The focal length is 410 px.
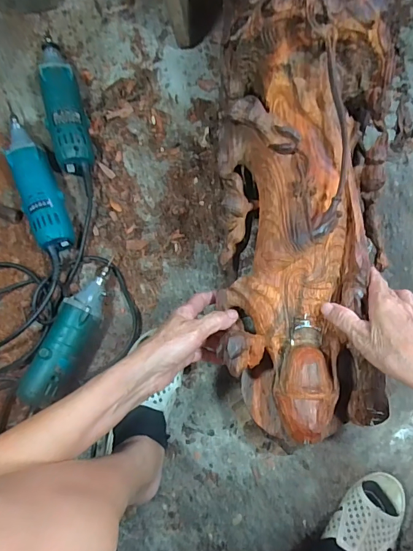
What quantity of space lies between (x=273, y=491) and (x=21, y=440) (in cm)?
34.9

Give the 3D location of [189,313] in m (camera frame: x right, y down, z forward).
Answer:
(-0.017, 0.045, 0.455)

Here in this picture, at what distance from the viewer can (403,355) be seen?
334mm

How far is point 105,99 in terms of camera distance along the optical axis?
705 mm

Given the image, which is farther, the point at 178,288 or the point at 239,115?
the point at 178,288

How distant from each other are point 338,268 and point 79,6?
62.4cm

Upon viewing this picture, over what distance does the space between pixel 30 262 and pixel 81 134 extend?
19.9 centimetres

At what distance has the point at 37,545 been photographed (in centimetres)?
19.8

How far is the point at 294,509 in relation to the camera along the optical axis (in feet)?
1.73

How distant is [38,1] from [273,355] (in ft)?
2.20

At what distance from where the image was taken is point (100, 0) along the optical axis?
759 mm

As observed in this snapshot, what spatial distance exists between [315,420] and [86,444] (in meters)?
0.23

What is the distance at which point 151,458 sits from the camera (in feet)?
1.60

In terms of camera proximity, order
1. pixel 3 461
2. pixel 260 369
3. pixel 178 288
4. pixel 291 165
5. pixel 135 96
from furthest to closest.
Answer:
pixel 135 96
pixel 178 288
pixel 260 369
pixel 291 165
pixel 3 461

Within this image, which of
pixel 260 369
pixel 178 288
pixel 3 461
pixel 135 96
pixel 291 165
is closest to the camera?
pixel 3 461

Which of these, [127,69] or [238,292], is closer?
[238,292]

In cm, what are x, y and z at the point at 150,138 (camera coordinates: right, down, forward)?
(-8.1, -20.2, 68.4)

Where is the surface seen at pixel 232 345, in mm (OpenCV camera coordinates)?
(30, 77, 434)

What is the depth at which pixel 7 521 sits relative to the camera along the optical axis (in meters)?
0.20

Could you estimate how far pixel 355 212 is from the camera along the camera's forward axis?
45.9 cm

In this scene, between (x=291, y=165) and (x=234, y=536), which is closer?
(x=291, y=165)

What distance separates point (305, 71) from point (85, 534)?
1.693 ft

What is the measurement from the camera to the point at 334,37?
18.68 inches
